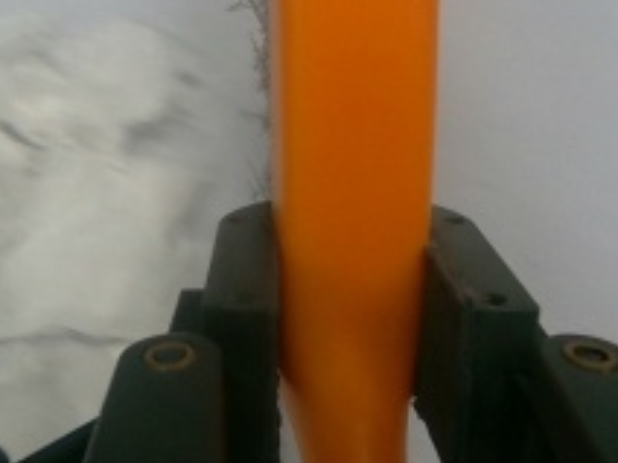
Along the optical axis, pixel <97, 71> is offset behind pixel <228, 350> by 11 cm.
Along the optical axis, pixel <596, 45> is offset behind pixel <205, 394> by 12 cm.
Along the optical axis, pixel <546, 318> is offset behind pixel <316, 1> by 8 cm.
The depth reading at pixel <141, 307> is 17 cm.
